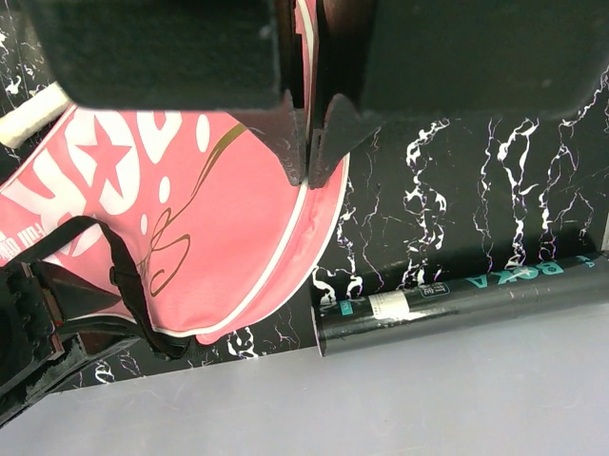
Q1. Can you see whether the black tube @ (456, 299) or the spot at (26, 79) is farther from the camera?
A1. That's the black tube @ (456, 299).

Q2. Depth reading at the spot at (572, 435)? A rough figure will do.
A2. Roughly 363mm.

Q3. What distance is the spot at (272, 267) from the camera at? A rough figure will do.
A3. It's 158mm away.

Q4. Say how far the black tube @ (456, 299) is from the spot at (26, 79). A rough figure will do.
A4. The distance is about 530mm.

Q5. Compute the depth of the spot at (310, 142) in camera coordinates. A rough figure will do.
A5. Close to 105mm.

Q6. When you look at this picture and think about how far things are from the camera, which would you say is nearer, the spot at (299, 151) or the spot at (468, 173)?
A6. The closer one is the spot at (299, 151).

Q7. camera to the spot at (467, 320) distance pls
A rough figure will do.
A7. 459mm from the camera.

